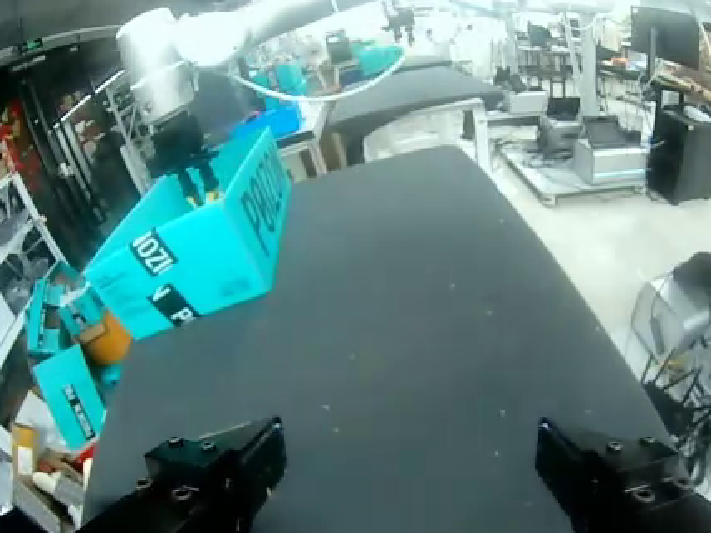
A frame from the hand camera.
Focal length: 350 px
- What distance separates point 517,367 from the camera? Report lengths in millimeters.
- Roughly 292 millimeters
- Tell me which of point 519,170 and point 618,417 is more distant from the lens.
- Point 519,170
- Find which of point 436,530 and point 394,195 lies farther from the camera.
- Point 394,195
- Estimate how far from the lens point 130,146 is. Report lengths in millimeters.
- Roughly 3388 millimeters
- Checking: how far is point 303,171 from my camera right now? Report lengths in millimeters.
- Roughly 1518 millimeters
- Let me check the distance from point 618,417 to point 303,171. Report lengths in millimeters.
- Roughly 1485 millimeters
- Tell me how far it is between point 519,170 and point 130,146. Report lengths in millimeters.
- Roughly 4065 millimeters
